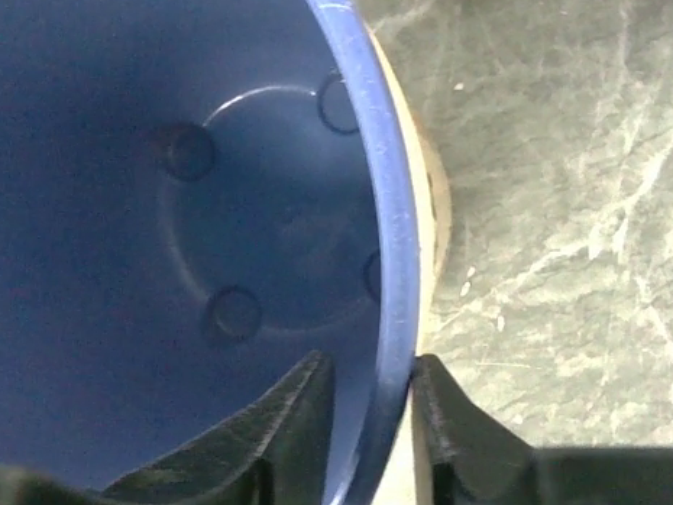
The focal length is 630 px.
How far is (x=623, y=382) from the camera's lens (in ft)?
1.267

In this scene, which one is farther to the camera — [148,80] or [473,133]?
[473,133]

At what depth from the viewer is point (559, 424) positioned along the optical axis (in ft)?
1.311

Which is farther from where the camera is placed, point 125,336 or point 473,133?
point 473,133

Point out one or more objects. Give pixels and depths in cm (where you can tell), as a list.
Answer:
- beige pot [430, 201]
- blue wall [61, 158]: 28.8 cm

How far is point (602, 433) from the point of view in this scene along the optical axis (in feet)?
1.288

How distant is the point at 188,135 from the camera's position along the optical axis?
0.319 metres

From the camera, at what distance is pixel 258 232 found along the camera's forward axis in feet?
1.064

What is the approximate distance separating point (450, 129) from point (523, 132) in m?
0.046

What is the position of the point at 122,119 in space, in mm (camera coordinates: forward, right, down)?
(298, -96, -60)

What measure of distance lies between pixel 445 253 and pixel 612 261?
0.106 m

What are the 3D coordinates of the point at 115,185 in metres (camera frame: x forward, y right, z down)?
(0.308, -0.103, -0.031)

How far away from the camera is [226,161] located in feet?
1.064

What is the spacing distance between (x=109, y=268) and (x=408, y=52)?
22.6cm

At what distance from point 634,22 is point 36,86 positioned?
1.057 feet

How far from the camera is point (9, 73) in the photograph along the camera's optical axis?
25.8 cm

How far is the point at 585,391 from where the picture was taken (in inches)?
15.48

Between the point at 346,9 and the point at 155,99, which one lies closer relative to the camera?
the point at 346,9
